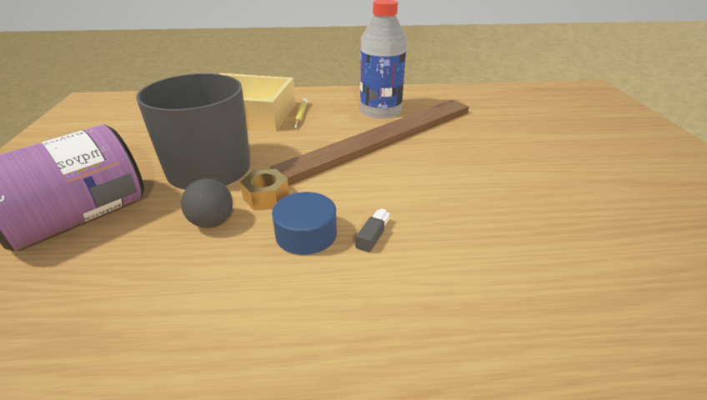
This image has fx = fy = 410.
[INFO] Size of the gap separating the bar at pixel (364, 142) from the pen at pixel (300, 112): 0.072 m
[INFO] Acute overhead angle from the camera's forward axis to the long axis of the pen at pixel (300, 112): 2 degrees
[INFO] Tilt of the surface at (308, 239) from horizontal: 90 degrees
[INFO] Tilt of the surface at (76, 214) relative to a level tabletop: 69 degrees
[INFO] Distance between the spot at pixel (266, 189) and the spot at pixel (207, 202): 0.057 m
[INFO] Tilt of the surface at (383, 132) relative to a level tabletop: 0 degrees
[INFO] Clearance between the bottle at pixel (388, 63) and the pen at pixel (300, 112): 0.075 m
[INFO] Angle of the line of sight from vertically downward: 54 degrees
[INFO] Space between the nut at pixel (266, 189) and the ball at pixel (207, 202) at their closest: 0.016 m
